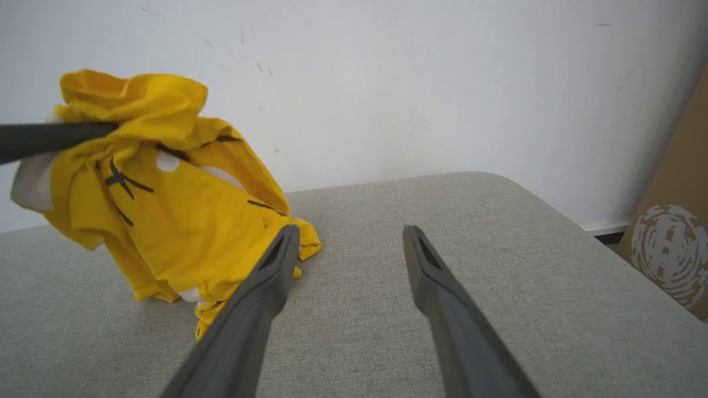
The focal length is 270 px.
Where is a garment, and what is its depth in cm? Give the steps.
Position in the image: (166, 192)
Edges: (114, 258), (224, 121)
Span in pixels = sqrt((224 - 114)^2 + (258 - 121)^2) = 176 px
Physical span: about 14.8 cm
Distance from the camera = focal length * physical span / span in pixels = 270 * 14.8 / 176 = 22.7 cm
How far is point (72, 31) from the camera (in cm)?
45.2
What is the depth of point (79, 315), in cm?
26.2
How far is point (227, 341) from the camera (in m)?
0.063
